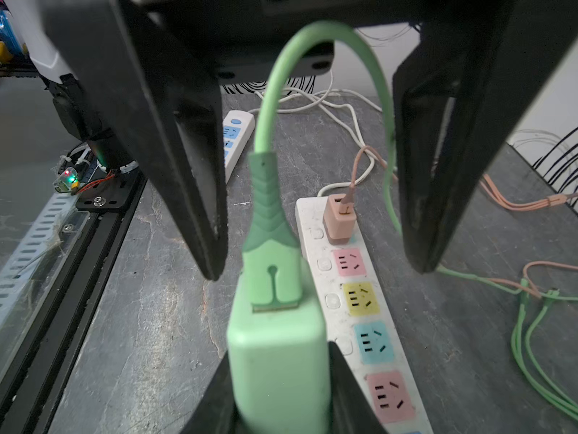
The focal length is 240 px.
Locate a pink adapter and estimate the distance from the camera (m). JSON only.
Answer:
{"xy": [340, 221], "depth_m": 0.276}

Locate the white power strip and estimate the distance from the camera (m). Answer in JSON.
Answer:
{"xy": [340, 323], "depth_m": 0.254}

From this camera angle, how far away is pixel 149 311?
0.275 metres

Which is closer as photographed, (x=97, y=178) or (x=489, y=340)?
(x=489, y=340)

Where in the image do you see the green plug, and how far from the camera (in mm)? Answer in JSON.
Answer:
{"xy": [272, 383], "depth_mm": 57}

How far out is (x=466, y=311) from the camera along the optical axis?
0.302 m

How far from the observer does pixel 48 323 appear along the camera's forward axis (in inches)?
10.25

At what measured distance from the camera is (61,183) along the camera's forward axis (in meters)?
0.361

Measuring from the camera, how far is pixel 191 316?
0.275m

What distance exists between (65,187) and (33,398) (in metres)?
0.267

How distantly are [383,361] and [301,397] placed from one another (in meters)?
0.216

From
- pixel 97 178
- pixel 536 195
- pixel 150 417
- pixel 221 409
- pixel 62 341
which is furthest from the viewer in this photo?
pixel 536 195

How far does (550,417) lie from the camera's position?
0.808ft

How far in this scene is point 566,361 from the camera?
277mm

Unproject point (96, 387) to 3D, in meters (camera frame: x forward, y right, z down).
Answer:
(0.231, -0.187, 0.155)

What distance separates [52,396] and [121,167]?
0.283 meters

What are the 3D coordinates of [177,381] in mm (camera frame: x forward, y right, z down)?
(238, -111, 153)

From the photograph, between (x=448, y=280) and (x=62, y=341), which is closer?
(x=62, y=341)

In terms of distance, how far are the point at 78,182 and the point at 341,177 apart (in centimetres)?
42.6

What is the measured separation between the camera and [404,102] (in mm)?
95
